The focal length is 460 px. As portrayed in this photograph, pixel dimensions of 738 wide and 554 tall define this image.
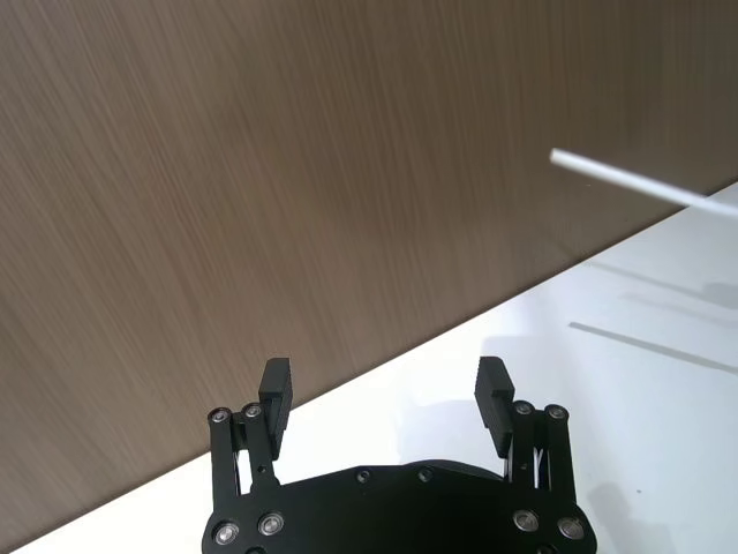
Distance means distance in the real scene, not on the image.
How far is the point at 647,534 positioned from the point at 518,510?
18.5 centimetres

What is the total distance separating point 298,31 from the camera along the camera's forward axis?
1.068ft

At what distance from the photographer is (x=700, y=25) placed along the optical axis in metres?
0.486

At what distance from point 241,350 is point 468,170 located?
10.20 inches

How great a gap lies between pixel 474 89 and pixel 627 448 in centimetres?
30.6

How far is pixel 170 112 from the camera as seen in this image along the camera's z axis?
30.8 cm

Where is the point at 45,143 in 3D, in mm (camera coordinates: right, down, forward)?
(-204, -86, 284)

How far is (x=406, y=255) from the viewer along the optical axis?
0.420m

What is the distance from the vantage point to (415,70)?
37.0 centimetres

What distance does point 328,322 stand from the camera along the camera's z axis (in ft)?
1.335

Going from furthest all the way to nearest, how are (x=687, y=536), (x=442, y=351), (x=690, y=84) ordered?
1. (x=690, y=84)
2. (x=442, y=351)
3. (x=687, y=536)

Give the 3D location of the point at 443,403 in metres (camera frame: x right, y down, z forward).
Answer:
(0.062, 0.102, 0.373)

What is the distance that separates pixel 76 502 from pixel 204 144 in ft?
0.991

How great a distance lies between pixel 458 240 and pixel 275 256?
178 millimetres

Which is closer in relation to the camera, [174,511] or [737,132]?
[174,511]

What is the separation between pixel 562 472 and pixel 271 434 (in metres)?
0.093

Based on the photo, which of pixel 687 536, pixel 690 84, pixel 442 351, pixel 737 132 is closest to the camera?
pixel 687 536

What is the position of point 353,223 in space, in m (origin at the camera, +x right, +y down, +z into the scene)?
(-0.012, -0.048, 0.389)

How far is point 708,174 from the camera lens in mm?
565

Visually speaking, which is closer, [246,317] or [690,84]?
[246,317]

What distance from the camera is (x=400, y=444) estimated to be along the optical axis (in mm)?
344

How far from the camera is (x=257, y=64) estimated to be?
32.1cm

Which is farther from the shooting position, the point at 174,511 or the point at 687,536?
the point at 174,511
